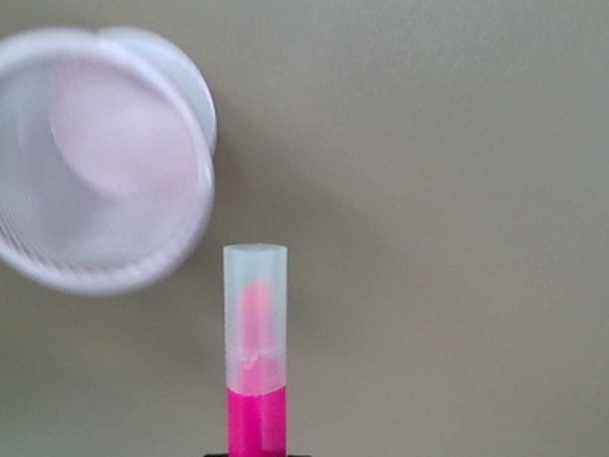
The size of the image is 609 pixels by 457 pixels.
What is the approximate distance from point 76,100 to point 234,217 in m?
0.095

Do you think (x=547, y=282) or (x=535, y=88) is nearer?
(x=535, y=88)

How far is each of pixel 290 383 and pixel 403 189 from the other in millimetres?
137

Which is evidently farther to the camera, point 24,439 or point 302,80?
point 24,439

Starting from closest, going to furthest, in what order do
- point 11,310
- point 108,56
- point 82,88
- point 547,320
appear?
point 108,56
point 82,88
point 11,310
point 547,320

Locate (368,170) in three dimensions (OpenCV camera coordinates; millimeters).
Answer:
(33, -30, 310)

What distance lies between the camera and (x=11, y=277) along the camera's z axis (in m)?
0.316

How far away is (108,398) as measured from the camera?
349 mm

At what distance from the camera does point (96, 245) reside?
0.240 m

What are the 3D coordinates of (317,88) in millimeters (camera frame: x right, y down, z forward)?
(6, -68, 293)

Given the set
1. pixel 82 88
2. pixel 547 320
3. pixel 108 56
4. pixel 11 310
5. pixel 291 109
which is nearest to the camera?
pixel 108 56

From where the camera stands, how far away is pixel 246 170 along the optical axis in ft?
0.999

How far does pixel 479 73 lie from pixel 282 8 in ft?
0.332

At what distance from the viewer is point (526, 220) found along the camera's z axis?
0.326m

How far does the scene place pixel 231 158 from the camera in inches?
11.88

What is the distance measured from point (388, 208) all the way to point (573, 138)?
10.2 centimetres

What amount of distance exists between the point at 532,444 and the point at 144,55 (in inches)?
13.30

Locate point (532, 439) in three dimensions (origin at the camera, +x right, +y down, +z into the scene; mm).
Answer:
(152, 141, 384)

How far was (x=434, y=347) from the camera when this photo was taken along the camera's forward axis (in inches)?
13.86

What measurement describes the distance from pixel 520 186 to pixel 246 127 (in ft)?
0.490

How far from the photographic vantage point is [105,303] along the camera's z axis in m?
0.326

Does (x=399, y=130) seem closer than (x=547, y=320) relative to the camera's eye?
Yes

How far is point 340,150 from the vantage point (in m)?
0.305
